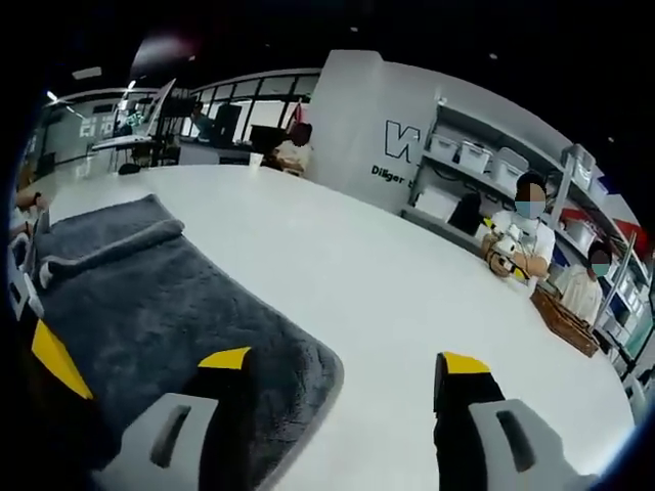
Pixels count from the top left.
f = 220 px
How much distance separates the camera from the white table at pixel 409,307 (m)? -> ~0.30 m
How far is the surface at 166,155 from me, looking through this camera (m)? -> ~2.67 m
Could you work out the distance between the surface at 211,145 and the white table at pixel 409,307 (m)? -> ~2.92 m
Depth of the surface at 330,100 from the viewer (m)? -> ~2.42 m
